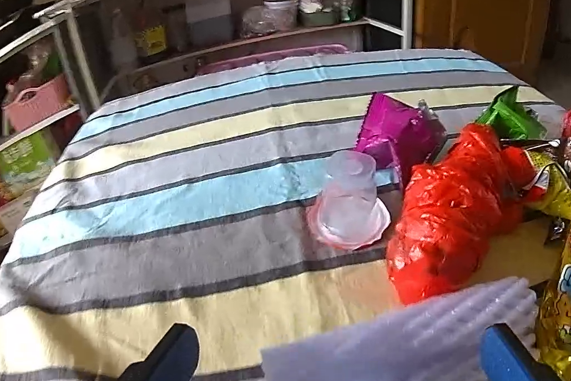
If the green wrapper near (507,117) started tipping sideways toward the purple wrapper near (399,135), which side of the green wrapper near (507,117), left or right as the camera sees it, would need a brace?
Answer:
Left.
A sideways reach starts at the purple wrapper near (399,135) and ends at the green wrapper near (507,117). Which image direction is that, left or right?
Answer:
Right.
